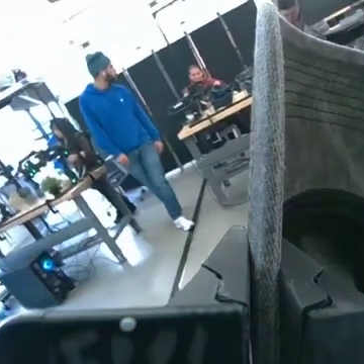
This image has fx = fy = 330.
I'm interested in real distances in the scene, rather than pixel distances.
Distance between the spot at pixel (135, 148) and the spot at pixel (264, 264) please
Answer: 110.8 inches.
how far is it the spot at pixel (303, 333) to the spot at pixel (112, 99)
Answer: 110.8 inches.
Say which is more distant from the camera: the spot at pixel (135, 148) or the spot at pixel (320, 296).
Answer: The spot at pixel (135, 148).
